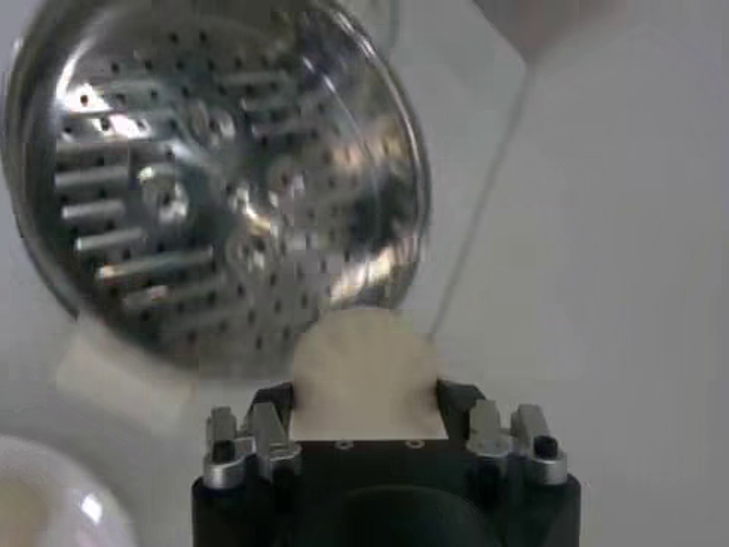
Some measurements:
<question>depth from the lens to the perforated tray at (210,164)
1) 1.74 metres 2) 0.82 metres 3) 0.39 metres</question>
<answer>3) 0.39 metres</answer>
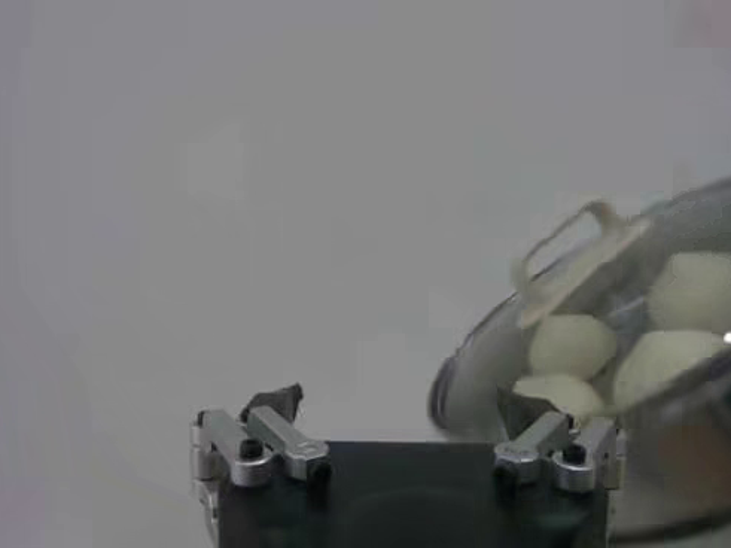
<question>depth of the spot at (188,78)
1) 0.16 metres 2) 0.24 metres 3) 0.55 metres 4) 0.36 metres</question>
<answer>3) 0.55 metres</answer>
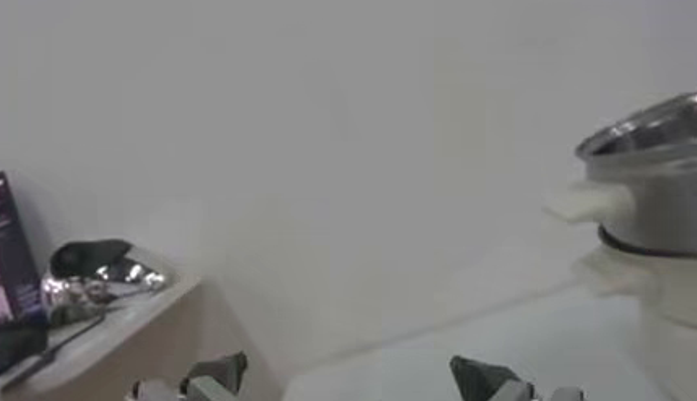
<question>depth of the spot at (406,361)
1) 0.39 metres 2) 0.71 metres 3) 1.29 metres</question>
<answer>2) 0.71 metres</answer>
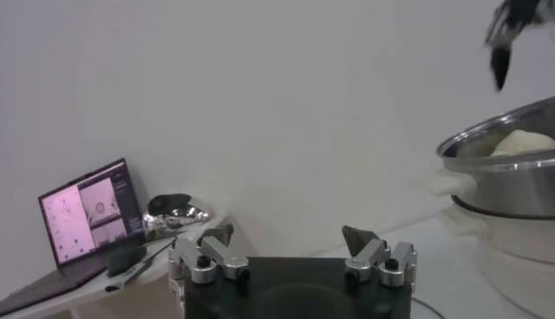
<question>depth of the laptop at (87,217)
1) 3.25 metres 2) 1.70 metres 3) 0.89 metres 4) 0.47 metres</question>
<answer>3) 0.89 metres</answer>
